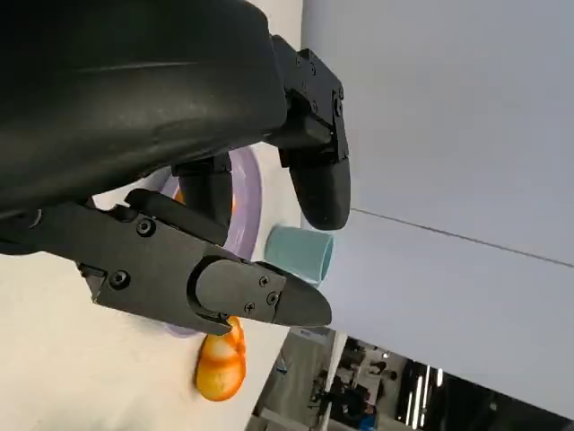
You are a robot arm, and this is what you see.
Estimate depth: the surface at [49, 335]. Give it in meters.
About 0.22 meters.

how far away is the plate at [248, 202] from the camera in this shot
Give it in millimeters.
About 433 millimeters.

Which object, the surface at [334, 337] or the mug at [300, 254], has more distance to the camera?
The surface at [334, 337].

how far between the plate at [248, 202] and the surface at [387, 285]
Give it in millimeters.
About 426 millimeters.

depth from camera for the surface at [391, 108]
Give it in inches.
About 21 inches.

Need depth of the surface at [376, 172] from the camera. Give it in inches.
About 24 inches.

